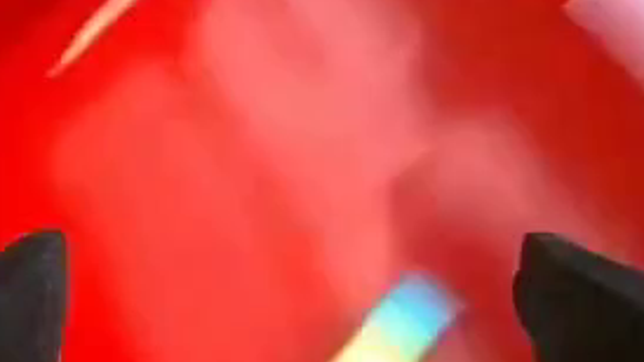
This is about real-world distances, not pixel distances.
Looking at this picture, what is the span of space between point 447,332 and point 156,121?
0.208m

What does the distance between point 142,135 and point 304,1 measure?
128mm

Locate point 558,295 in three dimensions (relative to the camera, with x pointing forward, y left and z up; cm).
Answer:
(10.1, -2.9, -1.4)

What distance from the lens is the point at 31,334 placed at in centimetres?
9.2

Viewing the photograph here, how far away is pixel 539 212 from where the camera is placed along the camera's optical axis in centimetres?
42.4

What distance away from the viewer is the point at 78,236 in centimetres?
46.5

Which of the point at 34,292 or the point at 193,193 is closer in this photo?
the point at 34,292

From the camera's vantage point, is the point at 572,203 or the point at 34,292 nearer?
the point at 34,292

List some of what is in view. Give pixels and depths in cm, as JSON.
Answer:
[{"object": "block", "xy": [384, 346], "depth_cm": 41.2}]

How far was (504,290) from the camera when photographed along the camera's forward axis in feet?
1.387

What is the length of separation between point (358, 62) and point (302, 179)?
75mm

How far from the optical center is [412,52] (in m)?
0.437

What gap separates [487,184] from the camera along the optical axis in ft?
1.403

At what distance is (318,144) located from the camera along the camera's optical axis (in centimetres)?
44.4

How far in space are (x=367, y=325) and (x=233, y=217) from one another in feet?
0.330

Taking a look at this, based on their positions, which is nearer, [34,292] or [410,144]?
[34,292]

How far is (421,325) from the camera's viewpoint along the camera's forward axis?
1.358ft

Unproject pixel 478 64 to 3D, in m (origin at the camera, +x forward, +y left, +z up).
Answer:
(0.432, -0.085, 0.065)
